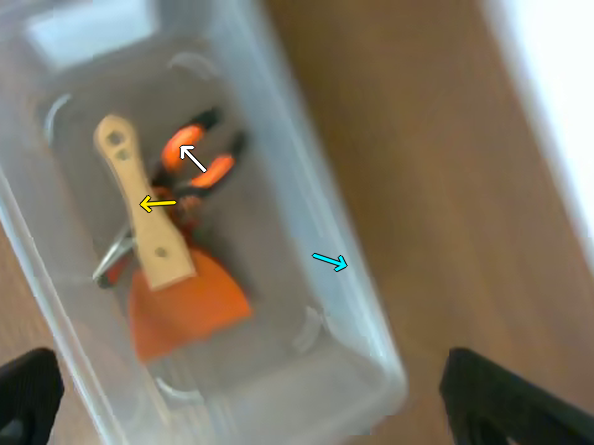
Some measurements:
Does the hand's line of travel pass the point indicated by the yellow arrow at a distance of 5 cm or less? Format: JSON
{"answer": false}

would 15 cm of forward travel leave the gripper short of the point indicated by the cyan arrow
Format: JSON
{"answer": true}

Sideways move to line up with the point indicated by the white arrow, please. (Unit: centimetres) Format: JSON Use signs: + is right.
{"right_cm": -5.8}

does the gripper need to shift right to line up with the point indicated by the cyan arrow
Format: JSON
{"answer": true}

